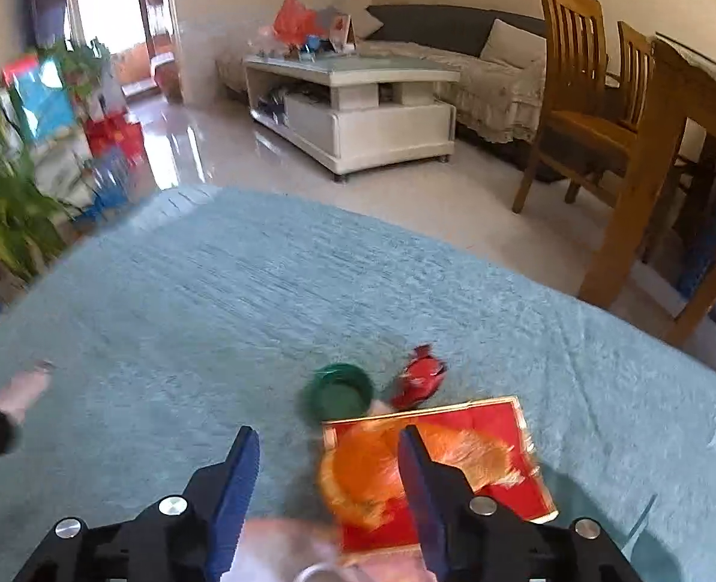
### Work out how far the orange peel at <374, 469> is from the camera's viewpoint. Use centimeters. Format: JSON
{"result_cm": 13}

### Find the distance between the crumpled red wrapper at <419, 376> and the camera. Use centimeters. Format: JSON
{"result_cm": 18}

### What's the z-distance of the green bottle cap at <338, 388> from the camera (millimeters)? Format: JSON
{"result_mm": 181}

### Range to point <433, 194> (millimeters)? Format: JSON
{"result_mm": 1342}

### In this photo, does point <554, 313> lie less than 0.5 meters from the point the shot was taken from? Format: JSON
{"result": true}

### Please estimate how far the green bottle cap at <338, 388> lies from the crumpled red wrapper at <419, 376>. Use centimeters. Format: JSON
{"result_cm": 4}

